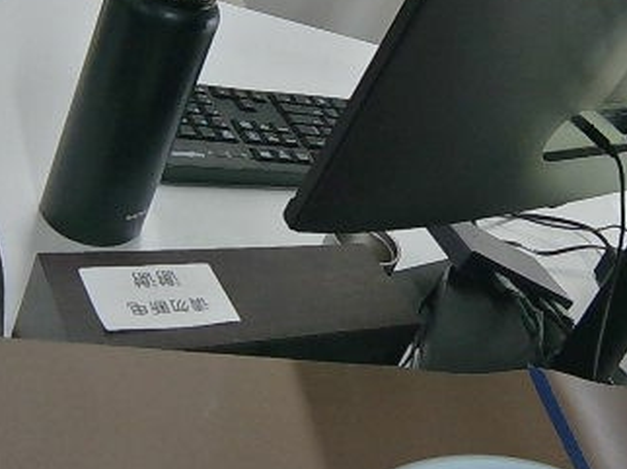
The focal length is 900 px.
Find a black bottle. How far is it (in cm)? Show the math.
Position in the image: (154, 30)
Opposite edges: (83, 61), (187, 96)
Apparent size = sqrt((187 - 83)^2 + (96 - 61)^2) = 110 px
Real size: about 6.6 cm
Distance = focal length * real size / apparent size = 900 * 6.6 / 110 = 54.0 cm
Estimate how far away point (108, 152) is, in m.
0.580
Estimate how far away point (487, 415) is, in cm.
47.4
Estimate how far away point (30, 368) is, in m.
0.375
